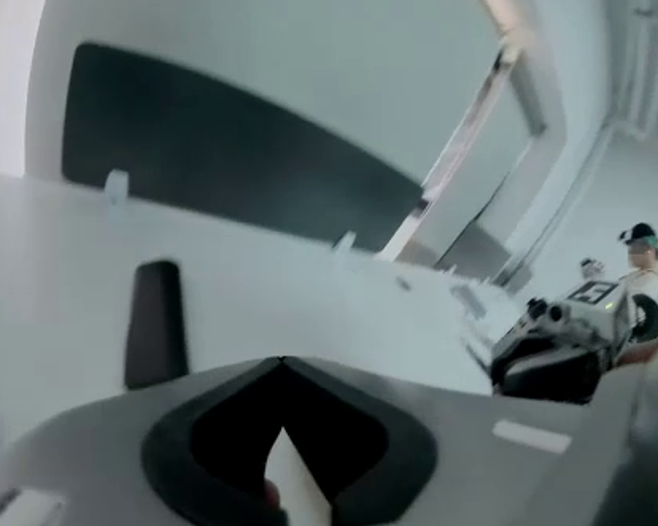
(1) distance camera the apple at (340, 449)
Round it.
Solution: I can't tell, because I don't see any apple.
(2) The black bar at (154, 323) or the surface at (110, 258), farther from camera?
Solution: the surface at (110, 258)
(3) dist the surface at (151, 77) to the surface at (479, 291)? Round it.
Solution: 57 inches
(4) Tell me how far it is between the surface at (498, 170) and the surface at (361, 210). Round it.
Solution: 48 inches
